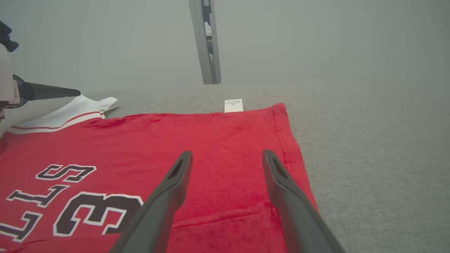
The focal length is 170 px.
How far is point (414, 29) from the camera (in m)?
0.467
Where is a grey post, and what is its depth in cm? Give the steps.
Location: (203, 42)
Edges: (195, 42), (217, 40)
Size in the image = √((217 - 195)² + (42 - 40)²) = 22 px
True size ≈ 7.3 cm
Depth = focal length × true size / size in the image = 170 × 7.3 / 22 = 56.4 cm
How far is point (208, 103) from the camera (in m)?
0.279
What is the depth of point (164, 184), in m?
0.079
